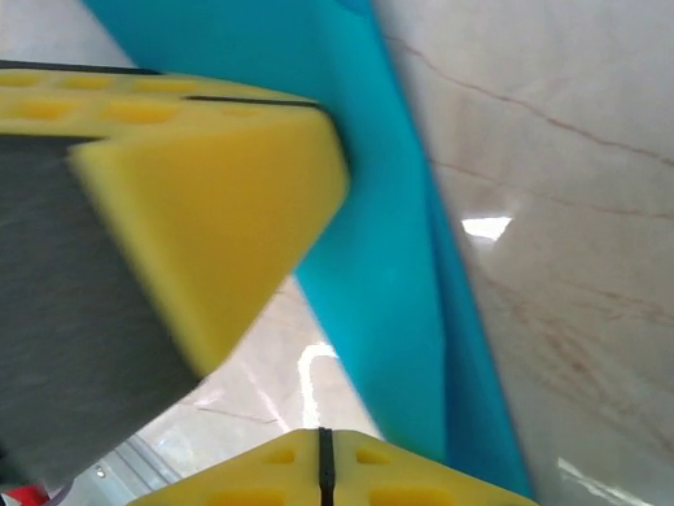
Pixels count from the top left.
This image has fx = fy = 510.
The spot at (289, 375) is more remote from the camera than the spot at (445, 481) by 2.4 in.
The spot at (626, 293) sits 2.5 in from the camera.
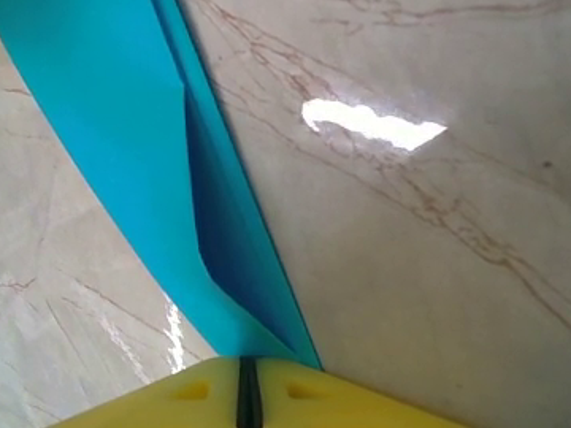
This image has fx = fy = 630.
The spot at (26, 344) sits 6.1 in from the camera.
